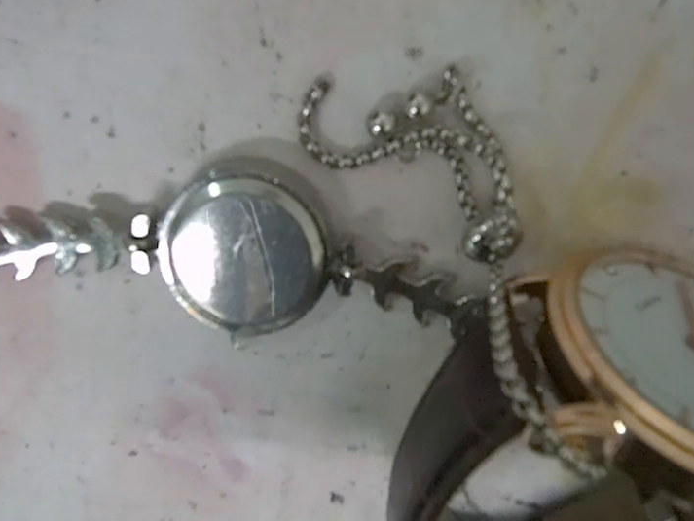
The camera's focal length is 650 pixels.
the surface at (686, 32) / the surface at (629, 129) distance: 14 millimeters
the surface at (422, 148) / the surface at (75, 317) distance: 63 millimeters
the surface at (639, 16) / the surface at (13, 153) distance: 94 millimeters
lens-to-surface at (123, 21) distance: 93 millimeters
